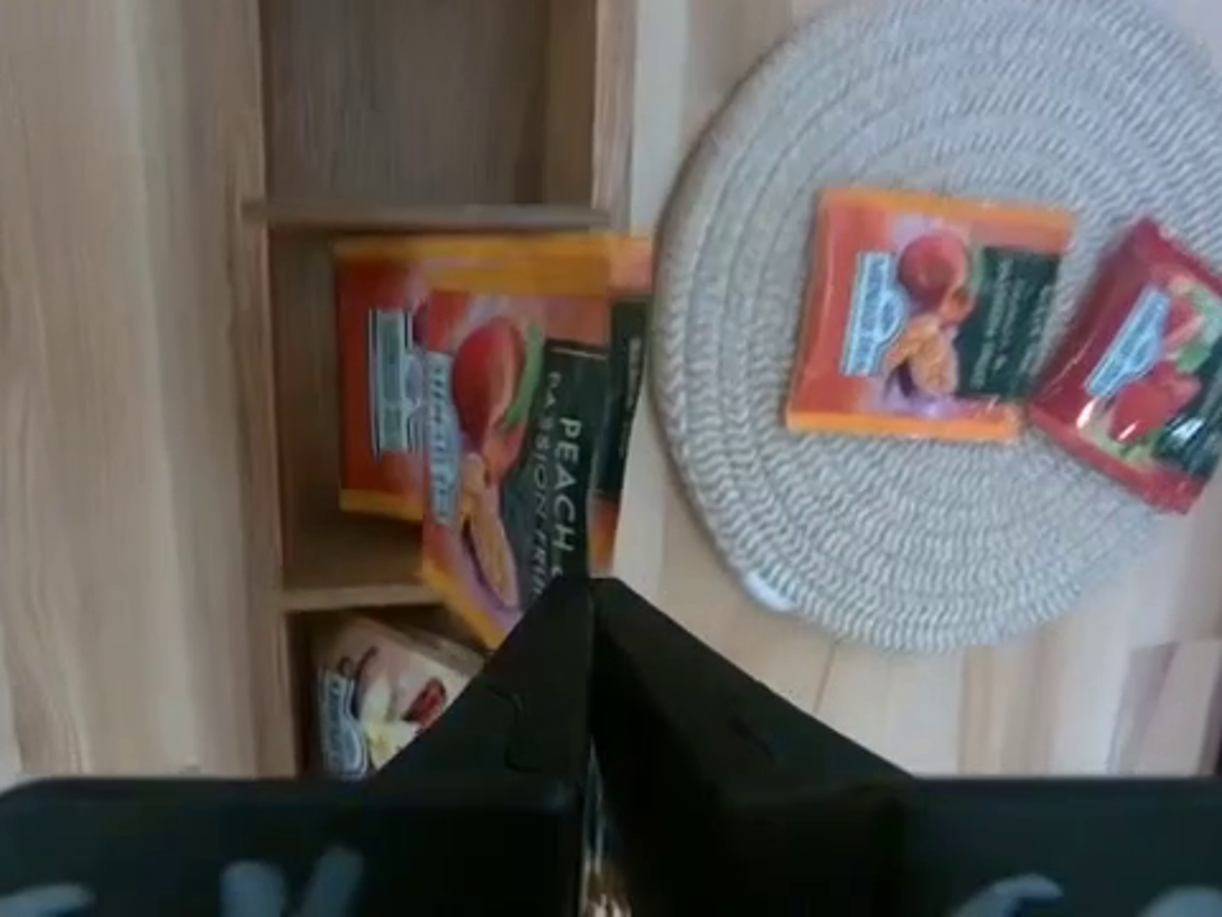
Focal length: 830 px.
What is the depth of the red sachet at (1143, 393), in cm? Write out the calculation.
True span ≈ 6.5 cm
Endpoints: (1099, 469), (1214, 274)
Apparent span = √((1214 - 1099)² + (469 - 274)²) = 226 px
Depth = focal length · true span / apparent span = 830 · 6.5 / 226 = 23.9 cm
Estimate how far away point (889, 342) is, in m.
0.225
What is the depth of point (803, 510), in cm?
23.7
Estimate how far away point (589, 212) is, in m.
0.165
